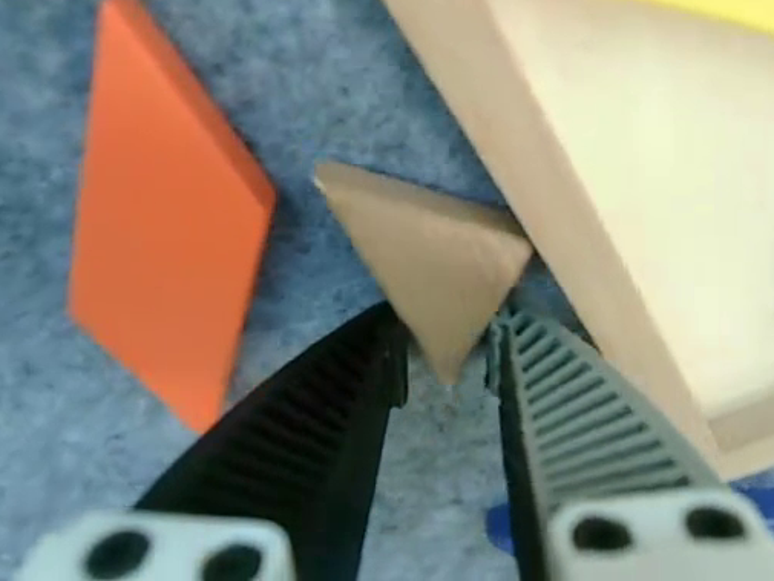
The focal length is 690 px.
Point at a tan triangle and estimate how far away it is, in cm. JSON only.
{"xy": [425, 256], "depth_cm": 10.4}
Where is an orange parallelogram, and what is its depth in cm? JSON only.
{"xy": [160, 206], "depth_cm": 9.5}
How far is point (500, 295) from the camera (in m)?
0.108
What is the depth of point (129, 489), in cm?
13.7
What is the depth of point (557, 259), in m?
0.102
